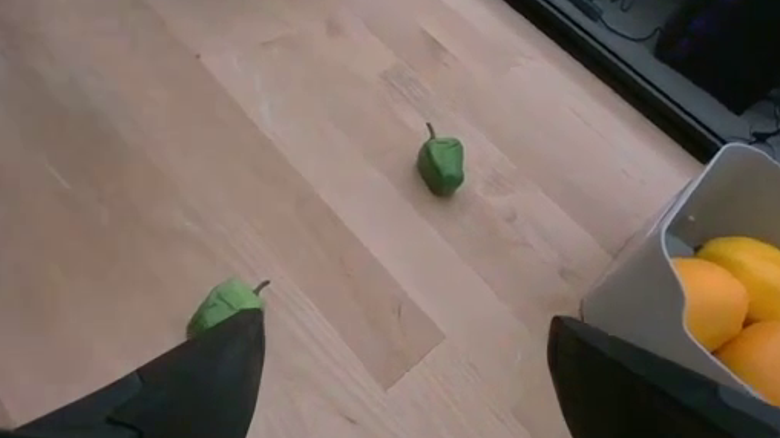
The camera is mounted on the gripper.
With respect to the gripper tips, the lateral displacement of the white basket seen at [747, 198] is 0.233 meters to the right.
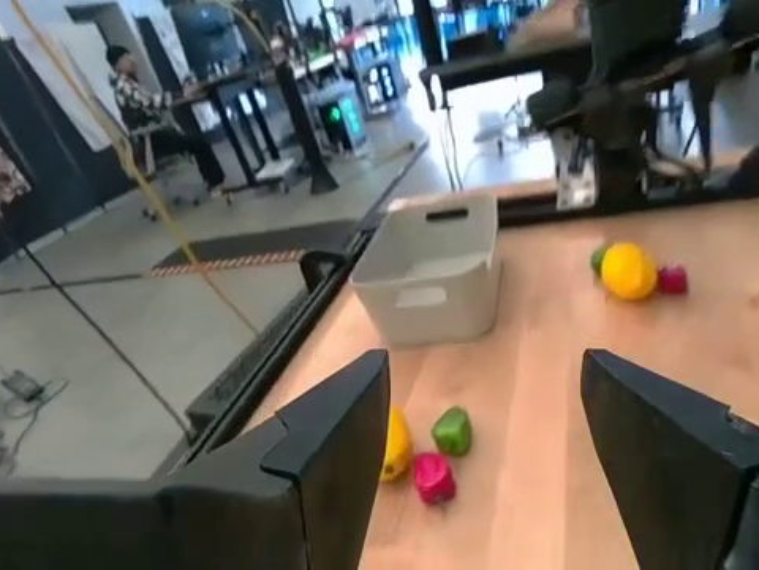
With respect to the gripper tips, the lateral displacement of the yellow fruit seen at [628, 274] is 0.165 meters to the right.
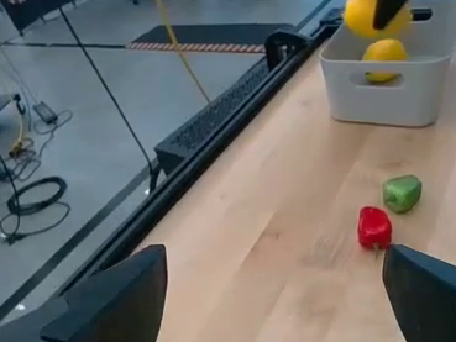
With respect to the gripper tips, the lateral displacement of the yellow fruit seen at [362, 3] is 0.115 meters to the right.
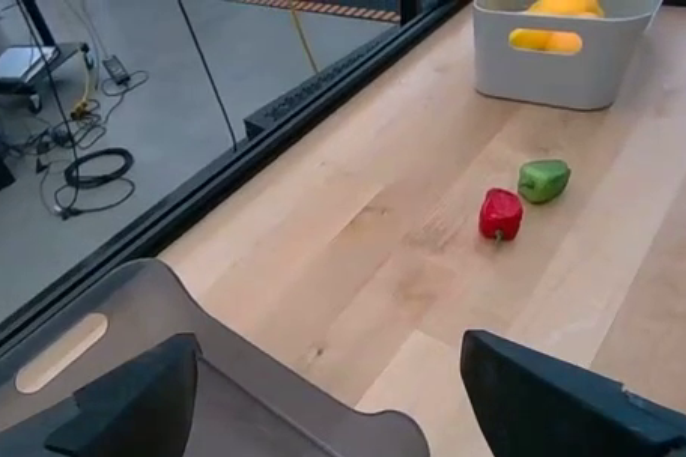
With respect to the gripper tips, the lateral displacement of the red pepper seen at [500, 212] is 0.140 meters to the right.
